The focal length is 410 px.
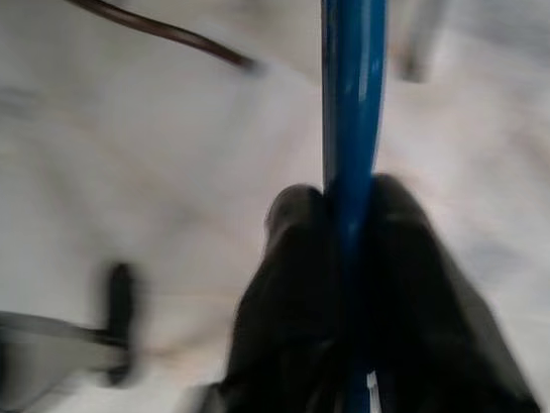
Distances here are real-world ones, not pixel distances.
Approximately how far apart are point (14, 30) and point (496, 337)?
38.08 inches

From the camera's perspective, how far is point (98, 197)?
74.1 centimetres

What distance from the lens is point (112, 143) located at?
748 mm

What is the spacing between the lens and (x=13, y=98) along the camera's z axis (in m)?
0.775

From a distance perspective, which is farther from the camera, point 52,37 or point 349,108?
point 52,37

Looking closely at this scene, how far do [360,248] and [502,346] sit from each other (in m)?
0.027

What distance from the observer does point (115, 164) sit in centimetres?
74.3

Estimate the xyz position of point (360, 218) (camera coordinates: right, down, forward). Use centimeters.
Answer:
(1.6, 0.2, 7.5)

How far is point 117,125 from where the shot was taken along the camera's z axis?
2.458 ft

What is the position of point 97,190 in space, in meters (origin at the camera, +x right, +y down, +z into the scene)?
(-0.320, -0.030, 0.743)

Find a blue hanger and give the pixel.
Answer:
(354, 76)

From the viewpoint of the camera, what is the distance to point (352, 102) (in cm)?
7.1

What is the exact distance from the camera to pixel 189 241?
69.8 centimetres

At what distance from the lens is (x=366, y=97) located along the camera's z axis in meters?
0.071

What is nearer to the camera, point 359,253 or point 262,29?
point 359,253

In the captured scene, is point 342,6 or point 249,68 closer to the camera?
point 342,6

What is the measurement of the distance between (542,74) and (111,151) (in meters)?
0.779
